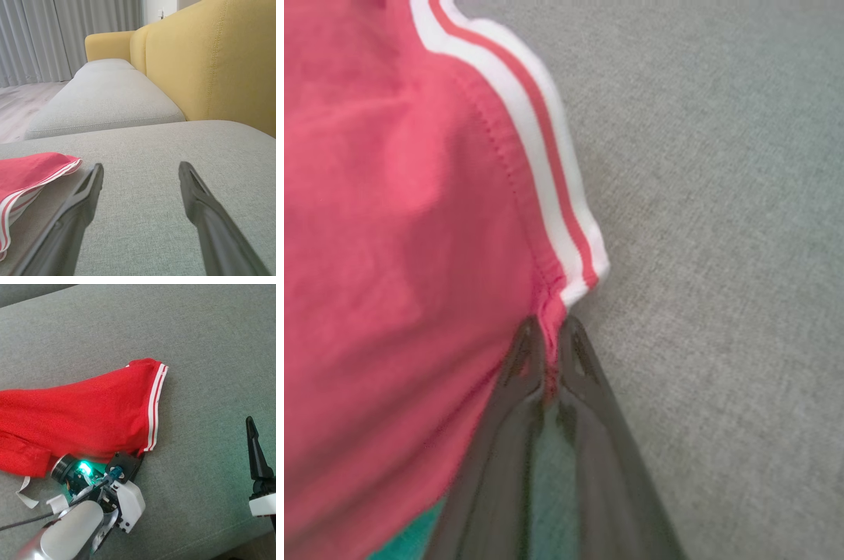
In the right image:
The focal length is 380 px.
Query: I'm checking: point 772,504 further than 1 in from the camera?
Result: yes
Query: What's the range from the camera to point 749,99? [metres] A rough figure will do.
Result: 0.16
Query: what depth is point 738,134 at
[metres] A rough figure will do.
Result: 0.15
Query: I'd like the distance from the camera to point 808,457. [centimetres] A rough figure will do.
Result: 10
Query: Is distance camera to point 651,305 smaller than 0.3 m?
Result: yes
